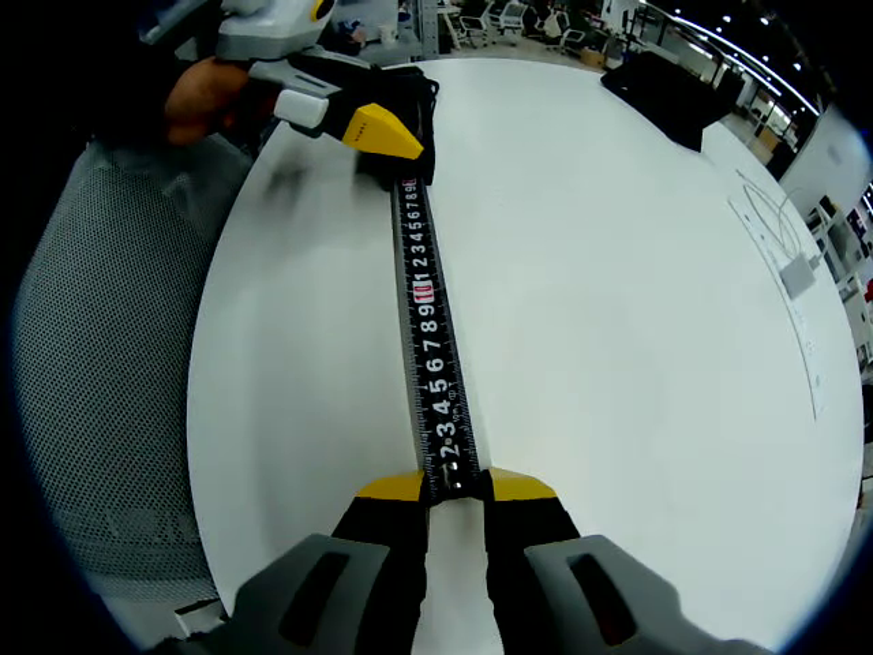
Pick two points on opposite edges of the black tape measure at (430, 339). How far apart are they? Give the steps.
Actual size ≈ 2.4 cm
Opposite edges: (404, 345), (453, 335)
Size in pixels = √((453 - 404)² + (345 - 335)²) = 50 px
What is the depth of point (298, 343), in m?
0.152
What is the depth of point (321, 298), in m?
0.163
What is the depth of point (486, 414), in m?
0.135
